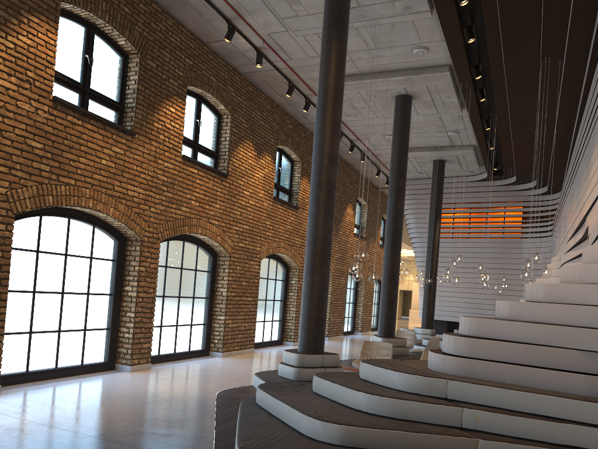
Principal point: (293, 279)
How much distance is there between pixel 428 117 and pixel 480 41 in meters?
3.99

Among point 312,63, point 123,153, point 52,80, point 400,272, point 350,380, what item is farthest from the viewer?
point 400,272

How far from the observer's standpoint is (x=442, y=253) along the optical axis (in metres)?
19.1

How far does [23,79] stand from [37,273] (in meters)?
2.55

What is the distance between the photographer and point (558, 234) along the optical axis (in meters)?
12.8

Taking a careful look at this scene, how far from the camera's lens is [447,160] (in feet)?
53.0

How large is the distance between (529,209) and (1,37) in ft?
52.7

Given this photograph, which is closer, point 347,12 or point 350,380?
point 350,380

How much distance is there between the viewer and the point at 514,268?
57.4ft

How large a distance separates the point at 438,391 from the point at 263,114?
30.8ft

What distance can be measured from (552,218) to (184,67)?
1272cm

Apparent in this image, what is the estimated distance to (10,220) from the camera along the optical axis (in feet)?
21.0

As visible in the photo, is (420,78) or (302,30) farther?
(420,78)

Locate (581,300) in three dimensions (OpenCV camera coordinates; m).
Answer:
(2.38, 0.16, 4.25)

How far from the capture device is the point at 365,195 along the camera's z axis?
66.0 feet

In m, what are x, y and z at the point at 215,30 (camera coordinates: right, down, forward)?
(-1.41, -4.52, 9.34)

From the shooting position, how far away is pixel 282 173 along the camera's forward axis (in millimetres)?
13920

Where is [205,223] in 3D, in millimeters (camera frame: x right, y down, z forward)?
(-1740, -1141, 10276)

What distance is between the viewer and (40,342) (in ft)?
24.1

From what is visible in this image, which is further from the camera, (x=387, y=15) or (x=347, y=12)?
(x=387, y=15)

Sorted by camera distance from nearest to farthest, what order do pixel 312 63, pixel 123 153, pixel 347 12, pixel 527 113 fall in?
pixel 347 12
pixel 123 153
pixel 312 63
pixel 527 113

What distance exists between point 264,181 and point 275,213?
3.26ft

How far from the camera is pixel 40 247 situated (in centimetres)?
724
